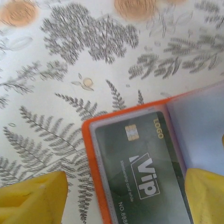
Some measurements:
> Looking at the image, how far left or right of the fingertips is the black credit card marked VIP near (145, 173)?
Right 0.014 m.
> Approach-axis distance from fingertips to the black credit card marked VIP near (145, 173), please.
0.030 m.
